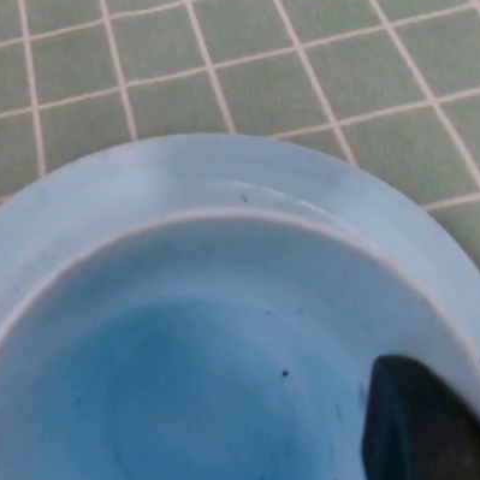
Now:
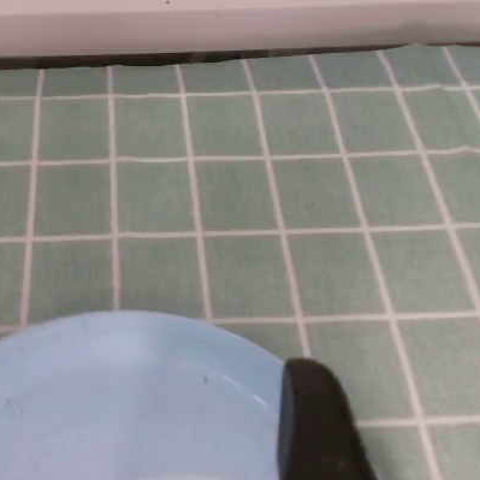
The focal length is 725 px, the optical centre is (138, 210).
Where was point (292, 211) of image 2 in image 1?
[305, 25]
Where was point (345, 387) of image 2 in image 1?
[394, 175]
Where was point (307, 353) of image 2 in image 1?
[349, 153]
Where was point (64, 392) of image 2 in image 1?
[96, 234]
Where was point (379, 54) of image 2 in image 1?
out of view
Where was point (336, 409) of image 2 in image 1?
on the gripper
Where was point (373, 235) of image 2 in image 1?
[397, 29]
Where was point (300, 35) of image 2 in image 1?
out of view
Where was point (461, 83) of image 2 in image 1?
out of view
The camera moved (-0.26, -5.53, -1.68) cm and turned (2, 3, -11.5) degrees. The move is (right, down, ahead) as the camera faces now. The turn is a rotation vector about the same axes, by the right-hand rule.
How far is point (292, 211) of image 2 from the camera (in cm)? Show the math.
In image 1: (305, 25)
Lens distortion: small
Without the rotation = (305, 25) rotated by (-2, -3, 11.5) degrees = (295, 86)
Parallax in y = 86 - 211 = -125 px
Pixels from centre = 86 - 210 = -124 px
Depth = (focal length * move down - pixels from centre * move ahead) / parallax = (725 * (-5.53) - (-124) * (-1.68)) / (-125) = (-4009.25 - 208.32) / (-125) = -4217.57 / (-125) = 33.7 cm
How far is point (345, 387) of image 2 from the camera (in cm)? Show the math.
In image 1: (394, 175)
Lens distortion: small
Without the rotation = (394, 175) rotated by (-2, -3, 11.5) degrees = (352, 248)
Parallax in y = 248 - 387 = -139 px
Pixels from centre = 248 - 210 = 38 px
Depth = (focal length * move down - pixels from centre * move ahead) / parallax = (725 * (-5.53) - 38 * (-1.68)) / (-139) = (-4009.25 - (-63.84)) / (-139) = -3945.41 / (-139) = 28.4 cm
